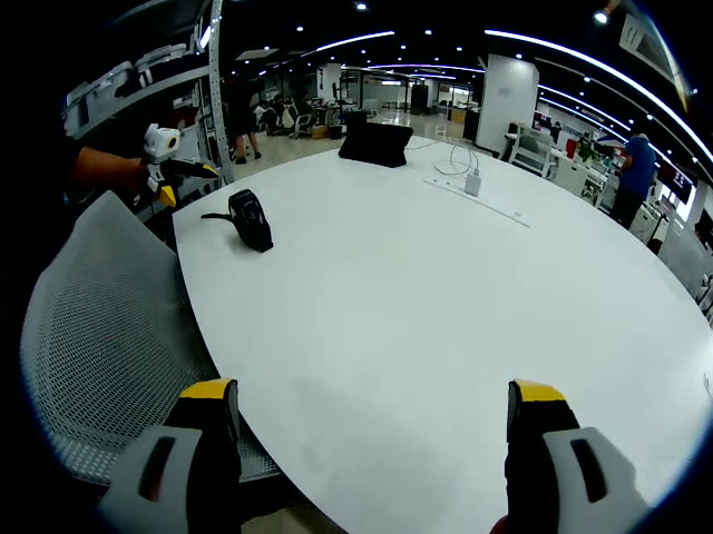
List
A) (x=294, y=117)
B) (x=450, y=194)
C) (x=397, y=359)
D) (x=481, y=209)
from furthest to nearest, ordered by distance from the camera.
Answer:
1. (x=294, y=117)
2. (x=450, y=194)
3. (x=481, y=209)
4. (x=397, y=359)

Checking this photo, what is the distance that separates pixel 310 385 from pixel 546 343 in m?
0.282

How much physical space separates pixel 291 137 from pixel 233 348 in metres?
5.598

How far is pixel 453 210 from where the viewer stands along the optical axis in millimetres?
455

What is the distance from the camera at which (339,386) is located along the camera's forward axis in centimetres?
20.5

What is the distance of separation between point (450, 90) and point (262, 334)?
695.6cm

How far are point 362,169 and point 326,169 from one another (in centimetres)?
10.4

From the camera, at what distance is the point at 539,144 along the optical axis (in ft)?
6.363

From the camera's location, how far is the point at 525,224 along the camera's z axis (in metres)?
0.430

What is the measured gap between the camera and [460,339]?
9.44 inches

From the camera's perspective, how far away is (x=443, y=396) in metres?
0.194

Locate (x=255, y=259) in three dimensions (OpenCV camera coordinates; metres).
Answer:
(-0.171, -0.020, 0.341)

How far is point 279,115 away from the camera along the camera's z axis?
4.376 metres

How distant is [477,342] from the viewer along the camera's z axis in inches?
9.28

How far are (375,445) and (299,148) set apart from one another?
4.519 m

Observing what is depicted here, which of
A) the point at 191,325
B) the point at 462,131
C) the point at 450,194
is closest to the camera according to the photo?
the point at 191,325

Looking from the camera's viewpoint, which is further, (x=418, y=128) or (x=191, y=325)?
(x=418, y=128)

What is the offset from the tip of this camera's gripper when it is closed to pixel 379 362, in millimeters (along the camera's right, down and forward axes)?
(10, 27, 99)

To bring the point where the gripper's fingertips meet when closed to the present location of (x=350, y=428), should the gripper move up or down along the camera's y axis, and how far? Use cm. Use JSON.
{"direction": "down", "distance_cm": 7.5}

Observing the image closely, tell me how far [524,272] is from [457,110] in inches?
252.12

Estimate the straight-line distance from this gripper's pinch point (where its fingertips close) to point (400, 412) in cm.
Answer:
9.2

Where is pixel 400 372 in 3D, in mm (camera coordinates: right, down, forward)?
(34, 97, 215)

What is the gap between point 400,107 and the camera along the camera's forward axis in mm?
5079

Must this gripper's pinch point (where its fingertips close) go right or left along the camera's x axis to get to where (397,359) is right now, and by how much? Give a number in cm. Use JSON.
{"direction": "right", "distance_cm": 2.8}

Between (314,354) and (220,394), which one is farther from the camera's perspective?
(314,354)

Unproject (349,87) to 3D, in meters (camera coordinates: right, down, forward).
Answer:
(-0.399, -4.602, 4.538)

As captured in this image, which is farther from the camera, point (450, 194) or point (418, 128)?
point (418, 128)
